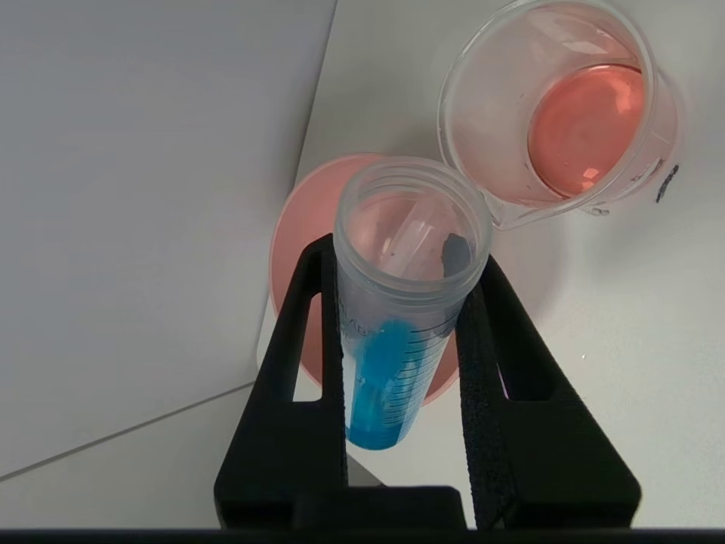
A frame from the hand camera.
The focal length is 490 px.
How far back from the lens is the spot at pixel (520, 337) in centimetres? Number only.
9.2
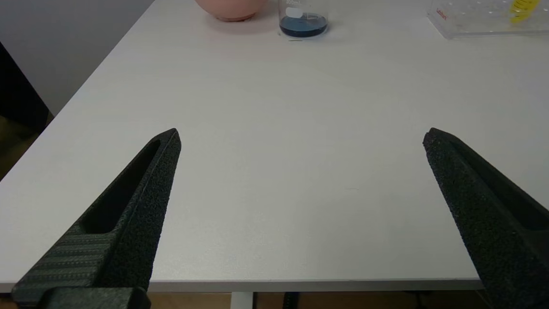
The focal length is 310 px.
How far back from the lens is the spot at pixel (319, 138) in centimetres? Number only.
30.3
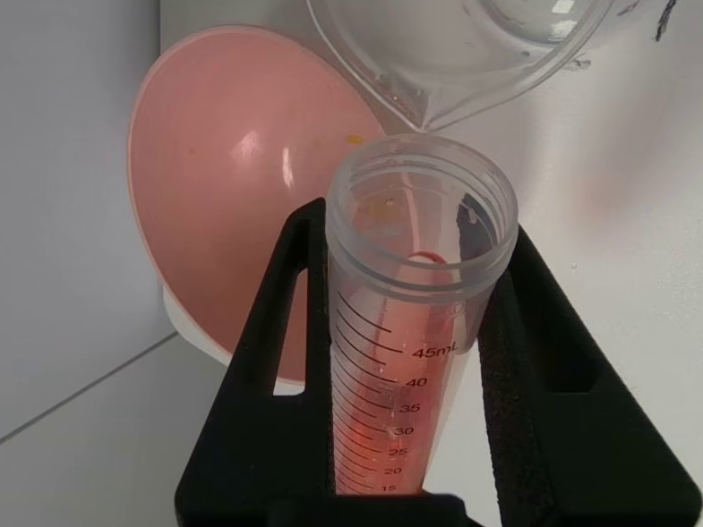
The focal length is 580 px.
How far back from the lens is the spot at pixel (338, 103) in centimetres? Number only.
26.0
